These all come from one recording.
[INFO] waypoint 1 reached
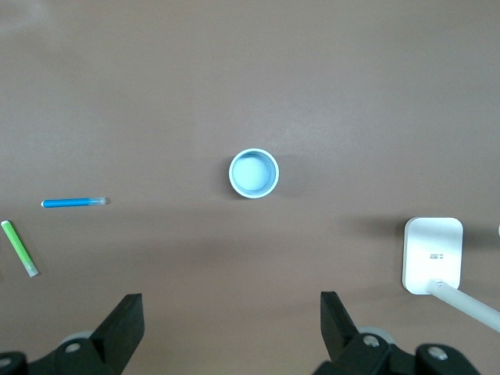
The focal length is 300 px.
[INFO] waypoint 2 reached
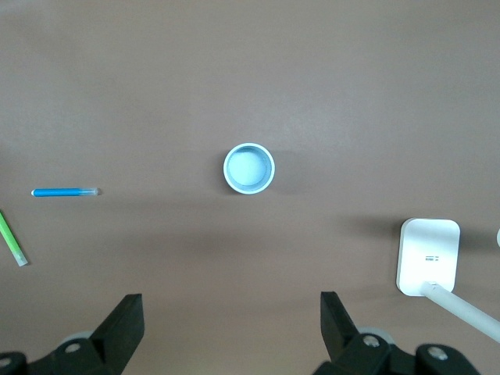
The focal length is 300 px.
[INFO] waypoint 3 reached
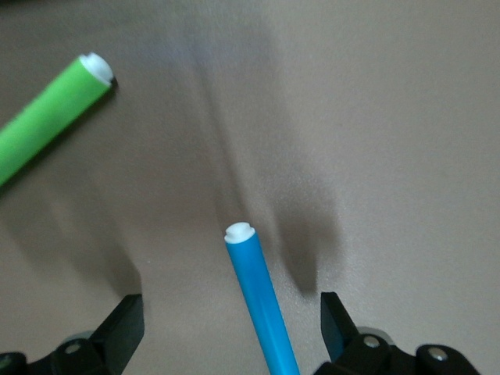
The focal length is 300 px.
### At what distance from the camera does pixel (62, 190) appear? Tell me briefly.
Close to 13.8 centimetres.

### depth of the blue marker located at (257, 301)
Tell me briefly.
I'd say 14.3 centimetres.

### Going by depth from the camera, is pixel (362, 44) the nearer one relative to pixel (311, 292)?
yes

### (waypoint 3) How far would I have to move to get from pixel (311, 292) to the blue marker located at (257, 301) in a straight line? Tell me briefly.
Straight line: 3.0 centimetres.

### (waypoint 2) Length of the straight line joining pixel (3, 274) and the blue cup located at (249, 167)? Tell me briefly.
About 57.7 centimetres, straight-line.

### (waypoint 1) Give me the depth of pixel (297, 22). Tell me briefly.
Pixel (297, 22) sits about 61.2 centimetres away.

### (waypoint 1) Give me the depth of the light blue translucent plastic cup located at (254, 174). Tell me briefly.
63.1 centimetres from the camera.

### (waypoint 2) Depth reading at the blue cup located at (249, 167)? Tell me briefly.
About 61.7 centimetres from the camera.

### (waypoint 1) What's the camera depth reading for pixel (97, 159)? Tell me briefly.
About 63.3 centimetres.

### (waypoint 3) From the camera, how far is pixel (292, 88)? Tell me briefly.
It's roughly 13.6 centimetres from the lens.

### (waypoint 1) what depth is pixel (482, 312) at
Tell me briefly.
About 49.2 centimetres from the camera.

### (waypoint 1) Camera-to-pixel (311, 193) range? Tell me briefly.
Maybe 64.2 centimetres.

